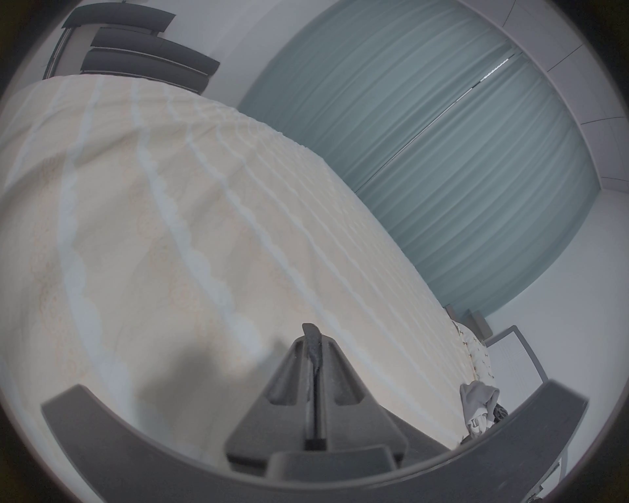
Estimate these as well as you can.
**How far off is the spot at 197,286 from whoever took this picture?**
approximately 99 millimeters

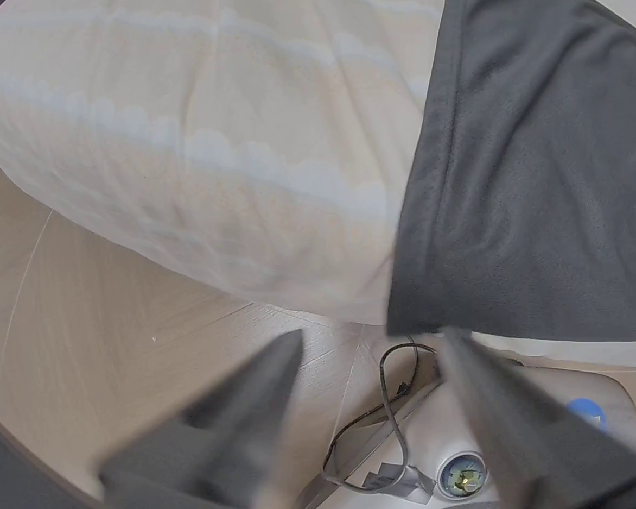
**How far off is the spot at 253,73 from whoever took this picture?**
approximately 123 millimeters

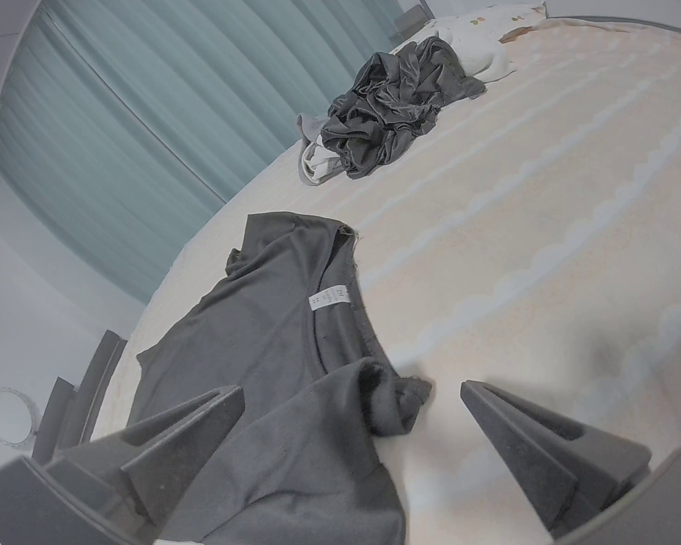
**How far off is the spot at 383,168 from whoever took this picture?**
approximately 311 millimeters

